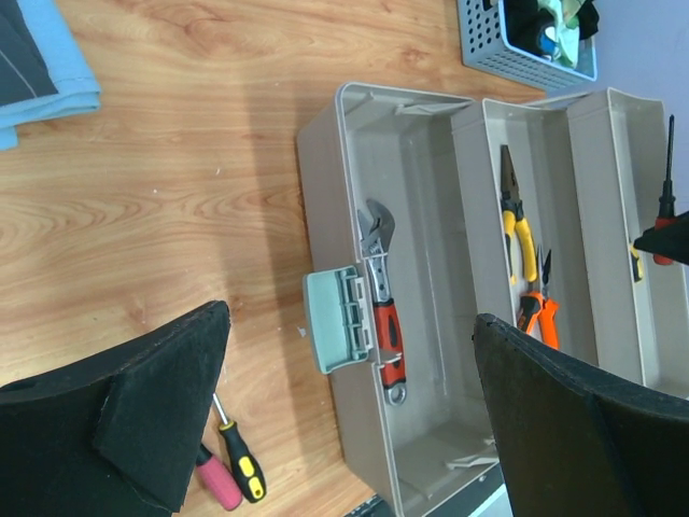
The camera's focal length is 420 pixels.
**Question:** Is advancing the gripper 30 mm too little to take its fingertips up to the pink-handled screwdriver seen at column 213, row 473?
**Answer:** No

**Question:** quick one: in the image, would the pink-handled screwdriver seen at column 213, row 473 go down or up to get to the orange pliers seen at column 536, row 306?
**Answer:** Up

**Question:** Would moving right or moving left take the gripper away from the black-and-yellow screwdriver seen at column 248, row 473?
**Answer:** Right

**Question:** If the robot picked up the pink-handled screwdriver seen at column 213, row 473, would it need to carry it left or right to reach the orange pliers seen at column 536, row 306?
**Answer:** Right

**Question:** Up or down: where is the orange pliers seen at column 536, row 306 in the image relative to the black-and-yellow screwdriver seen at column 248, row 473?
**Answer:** Up

